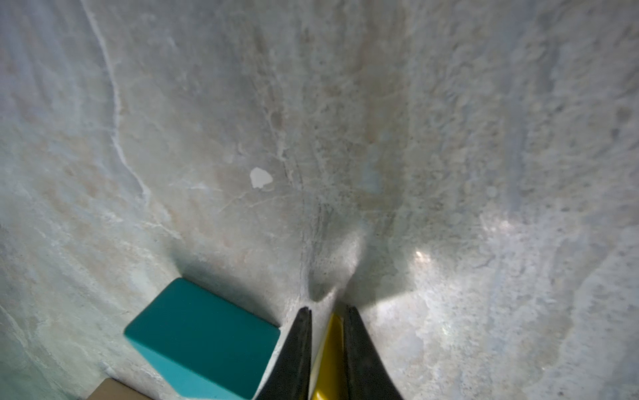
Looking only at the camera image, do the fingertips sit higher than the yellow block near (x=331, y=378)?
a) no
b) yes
b) yes
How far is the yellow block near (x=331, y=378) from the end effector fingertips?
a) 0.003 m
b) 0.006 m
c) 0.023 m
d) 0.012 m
c) 0.023 m
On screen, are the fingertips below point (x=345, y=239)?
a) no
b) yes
b) yes
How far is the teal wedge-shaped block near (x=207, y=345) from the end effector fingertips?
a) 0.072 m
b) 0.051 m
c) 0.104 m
b) 0.051 m
